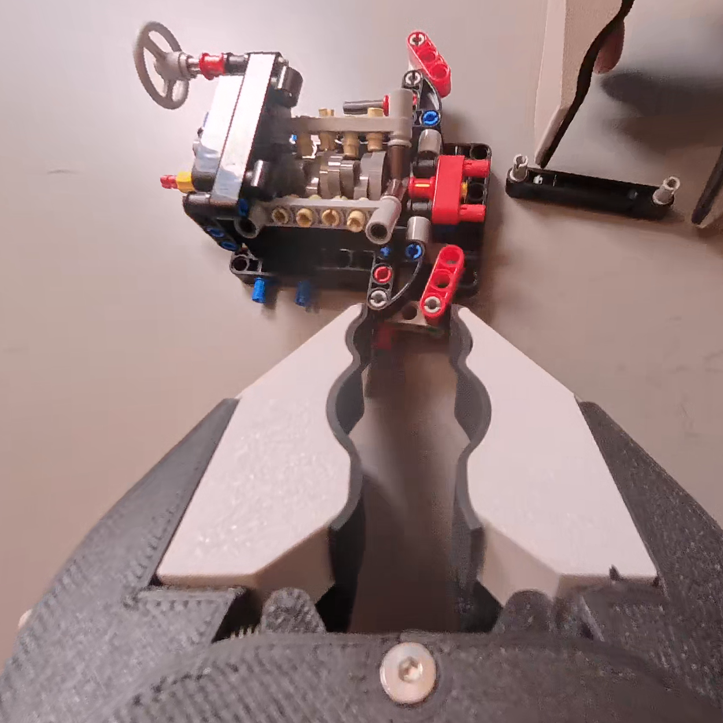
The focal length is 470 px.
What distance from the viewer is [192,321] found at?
177mm

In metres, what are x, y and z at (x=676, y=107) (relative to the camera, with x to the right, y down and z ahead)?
(0.119, -0.096, 0.161)

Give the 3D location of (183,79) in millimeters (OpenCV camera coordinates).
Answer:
(-55, -90, 154)

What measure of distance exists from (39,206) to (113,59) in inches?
2.99

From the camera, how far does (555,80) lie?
0.135 m

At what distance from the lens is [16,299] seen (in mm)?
194

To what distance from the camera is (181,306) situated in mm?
180

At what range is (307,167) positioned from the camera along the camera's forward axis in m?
0.149

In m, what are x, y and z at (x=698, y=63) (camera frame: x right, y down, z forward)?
(0.130, -0.115, 0.163)

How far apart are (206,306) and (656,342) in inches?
6.16

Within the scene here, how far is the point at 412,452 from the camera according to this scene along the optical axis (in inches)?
5.86

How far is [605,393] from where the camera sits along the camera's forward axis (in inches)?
5.55

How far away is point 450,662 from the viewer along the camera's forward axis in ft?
0.166

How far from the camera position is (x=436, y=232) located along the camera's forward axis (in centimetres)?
15.0
